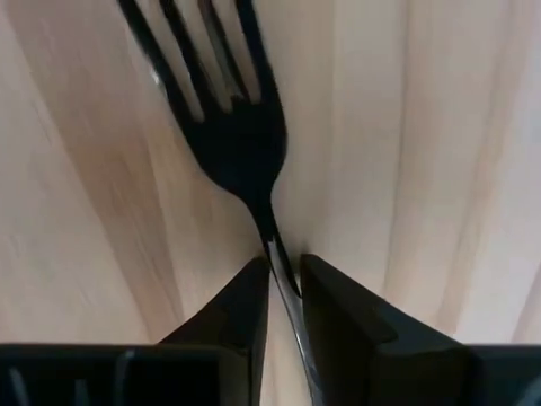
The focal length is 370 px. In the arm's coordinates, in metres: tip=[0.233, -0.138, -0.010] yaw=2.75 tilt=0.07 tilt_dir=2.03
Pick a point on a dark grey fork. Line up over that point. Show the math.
Dark grey fork: pixel (231, 124)
Going straight down, the gripper lands at: (287, 267)
Gap right in the image ≈ -0.016 m
Gap up in the image ≈ 0.043 m
Image right, in the arm's axes = (cos(yaw), sin(yaw)) = (cos(2.75), sin(2.75)) = (-0.924, 0.382)
Image up, in the arm's axes = (-sin(yaw), cos(yaw)) = (-0.382, -0.924)
Move = gap right × image right + gap up × image up = -0.016 × (-0.924, 0.382) + 0.043 × (-0.382, -0.924) = (-0.002, -0.046) m
New position = tip + move = (0.233, -0.138) + (-0.002, -0.046) = (0.231, -0.184) m
Distance to move = √((-0.002)² + (-0.046)²) = 0.046 m
Lined up before moving (within 0.02 m)? 0.046 ≥ 0.02, so no
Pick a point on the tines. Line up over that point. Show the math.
Tines: pixel (189, 64)
Going straight down, the gripper lands at: (287, 267)
Gap right in the image ≈ -0.024 m
Gap up in the image ≈ 0.056 m
Image right, in the arm's axes = (cos(yaw), sin(yaw)) = (cos(2.75), sin(2.75)) = (-0.924, 0.382)
Image up, in the arm's axes = (-sin(yaw), cos(yaw)) = (-0.382, -0.924)
Move = gap right × image right + gap up × image up = -0.024 × (-0.924, 0.382) + 0.056 × (-0.382, -0.924) = (0.001, -0.061) m
New position = tip + move = (0.233, -0.138) + (0.001, -0.061) = (0.234, -0.199) m
Distance to move = √(0.001² + (-0.061)²) = 0.061 m
Lined up before moving (within 0.02 m)? 0.061 ≥ 0.02, so no
